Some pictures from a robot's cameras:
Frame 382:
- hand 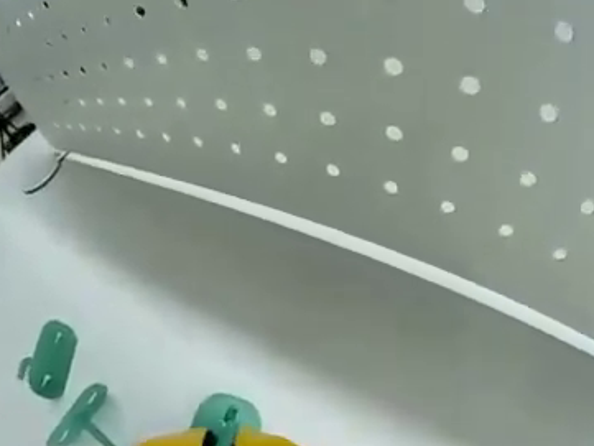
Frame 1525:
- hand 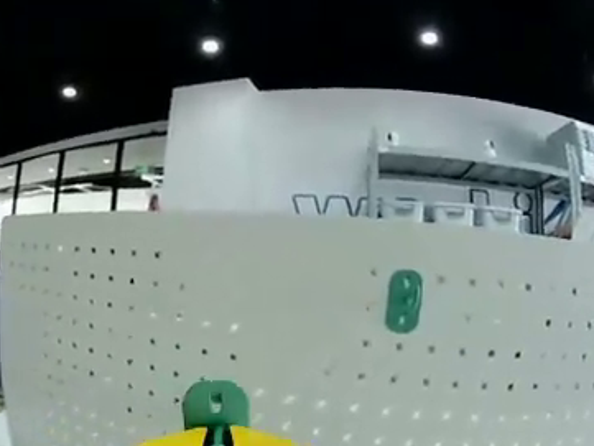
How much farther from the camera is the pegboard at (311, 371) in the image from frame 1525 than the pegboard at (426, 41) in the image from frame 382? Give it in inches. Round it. 6 inches
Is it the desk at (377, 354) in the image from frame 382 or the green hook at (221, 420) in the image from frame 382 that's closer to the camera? The green hook
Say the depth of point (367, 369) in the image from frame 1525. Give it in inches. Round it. Around 9 inches
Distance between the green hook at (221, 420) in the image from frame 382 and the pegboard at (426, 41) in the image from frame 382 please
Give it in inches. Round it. Around 6 inches
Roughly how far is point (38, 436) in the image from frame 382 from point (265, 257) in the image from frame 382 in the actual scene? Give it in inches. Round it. Around 6 inches
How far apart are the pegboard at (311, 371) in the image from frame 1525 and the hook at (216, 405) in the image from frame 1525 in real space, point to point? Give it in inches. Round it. Around 6 inches
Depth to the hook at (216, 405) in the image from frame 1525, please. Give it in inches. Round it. Around 5 inches
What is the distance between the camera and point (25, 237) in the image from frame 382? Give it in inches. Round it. Around 9 inches
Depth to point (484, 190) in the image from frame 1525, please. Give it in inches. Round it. Around 99 inches
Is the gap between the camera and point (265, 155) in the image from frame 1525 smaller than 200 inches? Yes
